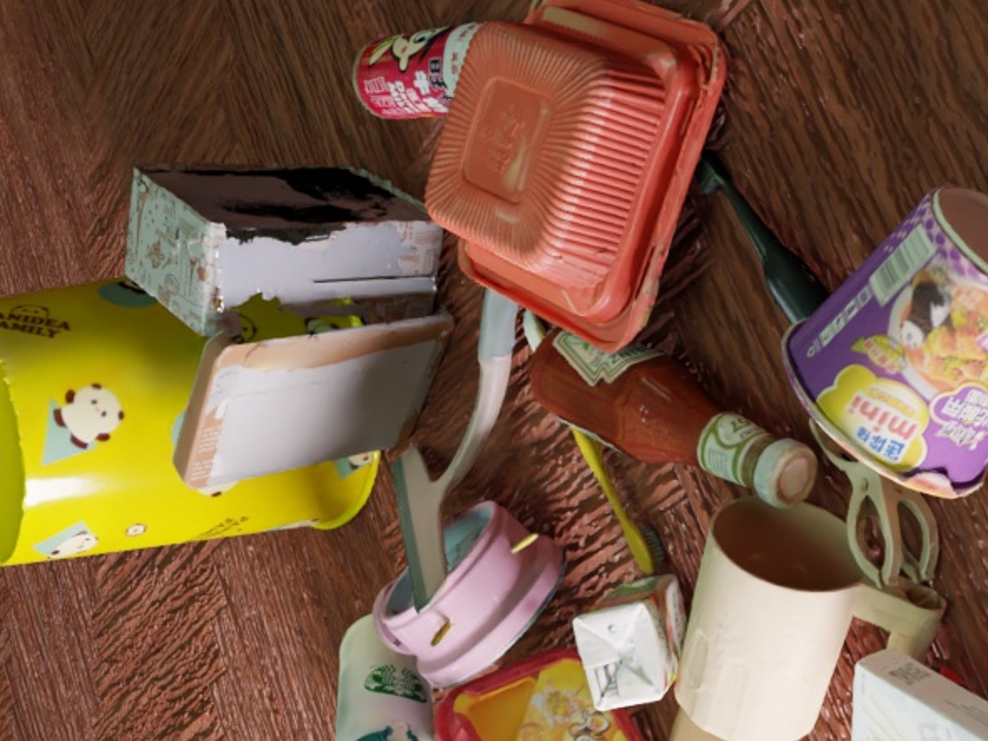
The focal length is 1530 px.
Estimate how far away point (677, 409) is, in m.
0.807
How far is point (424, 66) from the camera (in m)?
0.934
